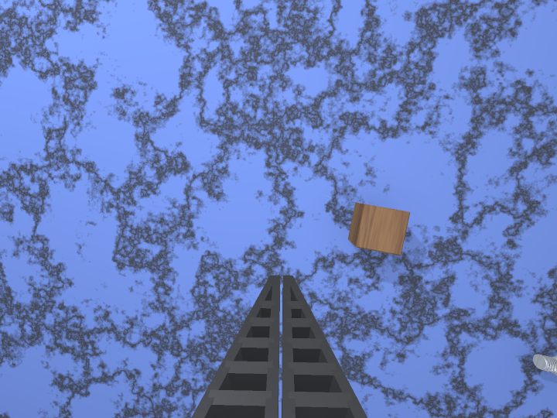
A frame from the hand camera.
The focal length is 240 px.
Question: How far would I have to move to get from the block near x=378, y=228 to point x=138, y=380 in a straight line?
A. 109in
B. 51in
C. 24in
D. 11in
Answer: D

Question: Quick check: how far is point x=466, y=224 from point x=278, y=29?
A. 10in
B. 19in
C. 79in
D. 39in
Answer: A

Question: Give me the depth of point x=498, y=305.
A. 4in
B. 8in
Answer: B

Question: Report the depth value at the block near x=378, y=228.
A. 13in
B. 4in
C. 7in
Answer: C

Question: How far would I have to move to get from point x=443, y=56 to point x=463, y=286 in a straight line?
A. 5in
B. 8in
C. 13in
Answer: B

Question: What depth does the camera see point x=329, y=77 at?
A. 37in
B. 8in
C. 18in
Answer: B

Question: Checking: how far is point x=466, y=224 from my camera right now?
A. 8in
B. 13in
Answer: A

